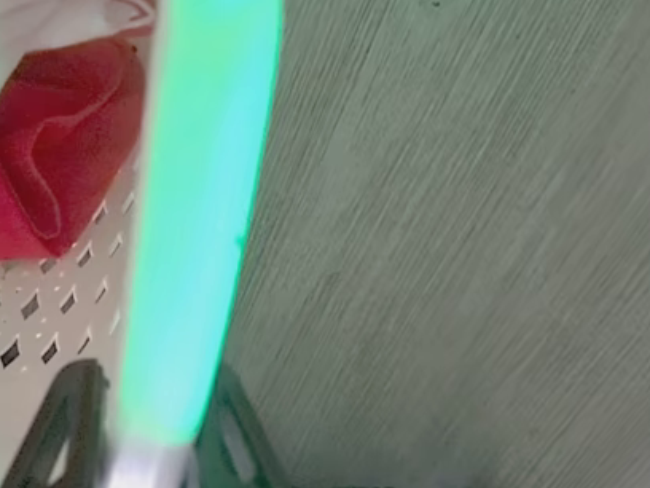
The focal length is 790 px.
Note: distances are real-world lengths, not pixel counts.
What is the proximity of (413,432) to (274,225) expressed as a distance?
141 mm

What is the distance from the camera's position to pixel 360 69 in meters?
0.37

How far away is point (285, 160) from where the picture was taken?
0.39m

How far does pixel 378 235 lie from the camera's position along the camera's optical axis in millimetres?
403

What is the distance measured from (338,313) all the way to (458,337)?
0.197 ft

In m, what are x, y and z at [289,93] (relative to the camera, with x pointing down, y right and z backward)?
(-0.071, -0.018, -0.375)

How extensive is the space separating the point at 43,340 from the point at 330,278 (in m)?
0.22

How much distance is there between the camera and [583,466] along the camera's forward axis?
453mm

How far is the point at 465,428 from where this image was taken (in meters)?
0.45

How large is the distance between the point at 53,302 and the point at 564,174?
0.25 metres

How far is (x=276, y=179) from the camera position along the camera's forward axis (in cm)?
39.3

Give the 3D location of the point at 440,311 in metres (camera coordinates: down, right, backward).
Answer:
(0.034, 0.054, -0.419)

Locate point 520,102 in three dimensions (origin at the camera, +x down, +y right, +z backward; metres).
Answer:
(-0.062, 0.081, -0.372)

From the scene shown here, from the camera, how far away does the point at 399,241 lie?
404 millimetres

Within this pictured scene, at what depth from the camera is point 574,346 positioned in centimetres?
42.4

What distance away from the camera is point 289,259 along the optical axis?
411mm
